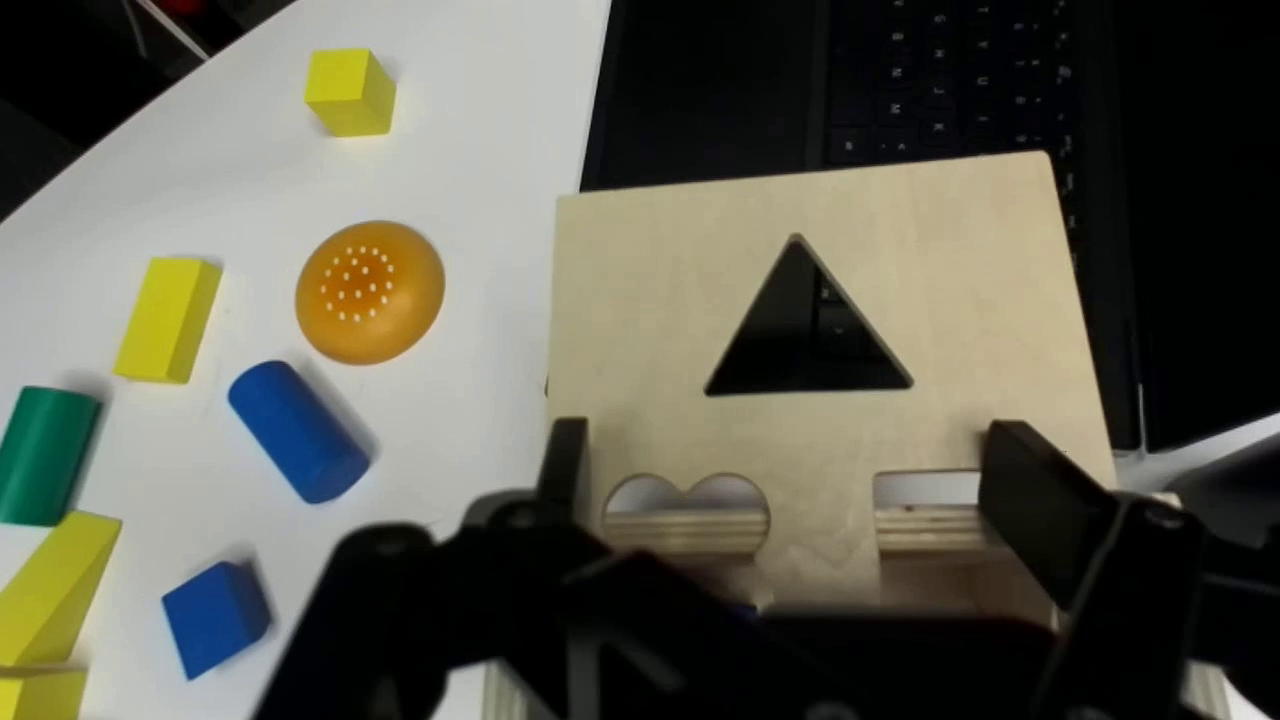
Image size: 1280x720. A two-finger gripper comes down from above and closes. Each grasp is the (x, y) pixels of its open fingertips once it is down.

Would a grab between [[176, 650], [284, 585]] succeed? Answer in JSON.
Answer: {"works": true}

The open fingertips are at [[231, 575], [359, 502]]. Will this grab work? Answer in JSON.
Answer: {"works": false, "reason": "finger_hits_object"}

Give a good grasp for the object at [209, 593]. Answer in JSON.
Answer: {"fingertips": [[164, 653], [294, 577]]}

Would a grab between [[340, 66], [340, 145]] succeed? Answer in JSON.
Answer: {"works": true}

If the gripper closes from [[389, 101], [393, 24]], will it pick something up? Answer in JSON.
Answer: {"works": false, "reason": "finger_hits_object"}

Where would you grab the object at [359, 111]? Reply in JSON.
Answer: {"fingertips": [[296, 103], [426, 75]]}

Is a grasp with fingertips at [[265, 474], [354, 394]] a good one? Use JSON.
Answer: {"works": true}

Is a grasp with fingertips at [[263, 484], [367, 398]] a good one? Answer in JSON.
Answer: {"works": true}

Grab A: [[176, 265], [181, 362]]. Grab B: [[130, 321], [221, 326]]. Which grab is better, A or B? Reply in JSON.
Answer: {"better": "B", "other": "finger_hits_object"}

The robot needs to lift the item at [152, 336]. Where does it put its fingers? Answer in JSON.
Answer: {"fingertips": [[147, 408], [205, 244]]}

